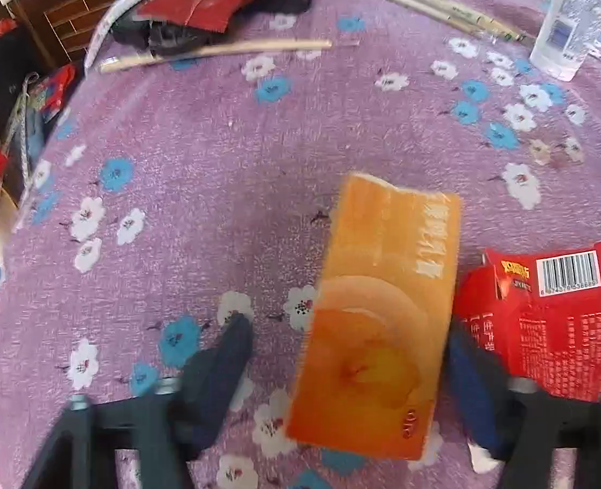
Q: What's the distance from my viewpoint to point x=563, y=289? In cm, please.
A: around 10.4 centimeters
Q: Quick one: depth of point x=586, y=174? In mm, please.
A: around 141 millimeters
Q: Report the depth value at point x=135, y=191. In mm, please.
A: around 168 millimeters
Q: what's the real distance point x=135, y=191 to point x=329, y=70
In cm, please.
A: around 13.9 centimeters
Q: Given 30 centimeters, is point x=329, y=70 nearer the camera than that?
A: yes
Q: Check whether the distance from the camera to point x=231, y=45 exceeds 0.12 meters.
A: yes
